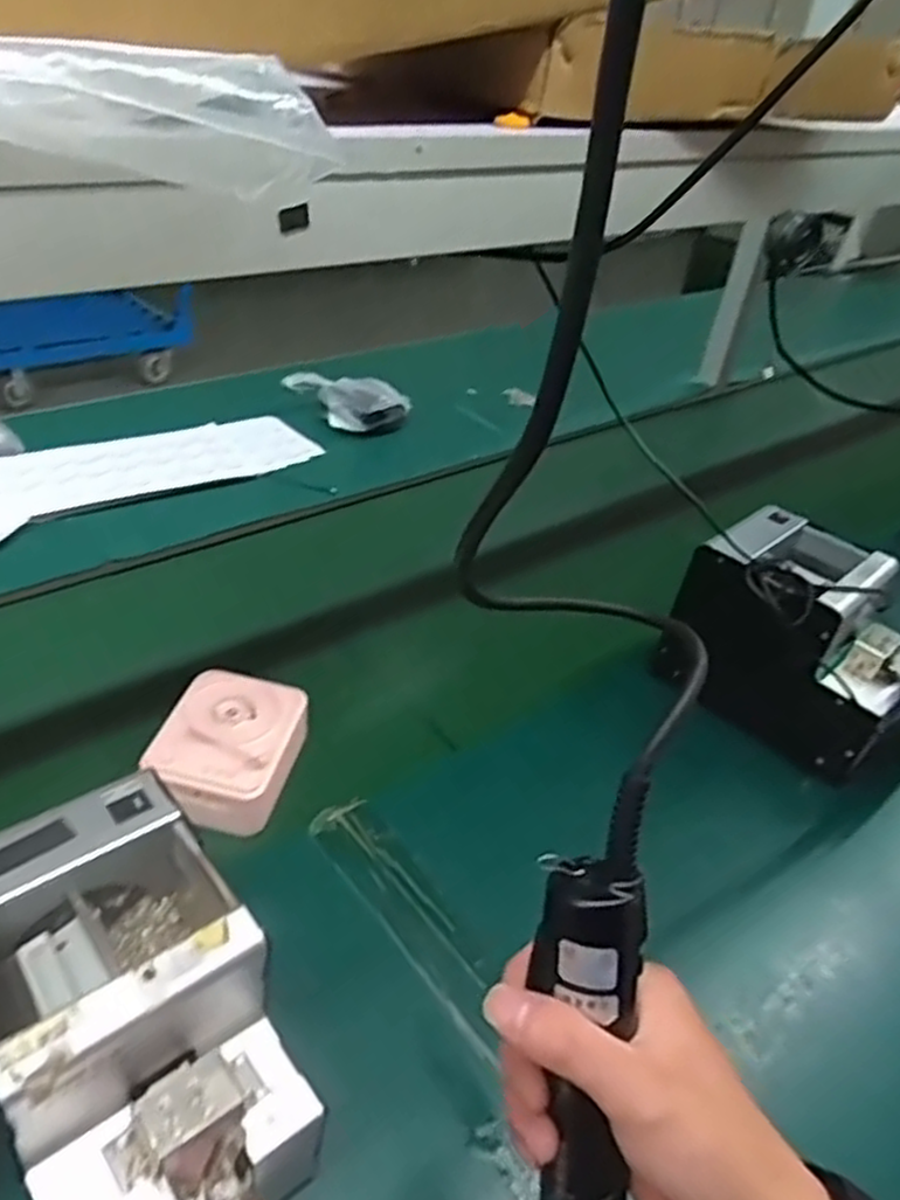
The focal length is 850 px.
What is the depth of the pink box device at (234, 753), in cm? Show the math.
Opposite edges: (264, 679), (196, 826)
True size ≈ 12.6 cm
Size in pixels = √((264 - 196)² + (826 - 679)²) = 162 px
Distance = focal length × true size / size in pixels = 850 × 12.6 / 162 = 66.1 cm
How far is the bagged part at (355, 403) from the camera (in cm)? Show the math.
Opposite edges: (285, 387), (409, 399)
True size ≈ 18.7 cm
Size in pixels = √((409 - 285)² + (399 - 387)²) = 125 px
Distance = focal length × true size / size in pixels = 850 × 18.7 / 125 = 127.2 cm
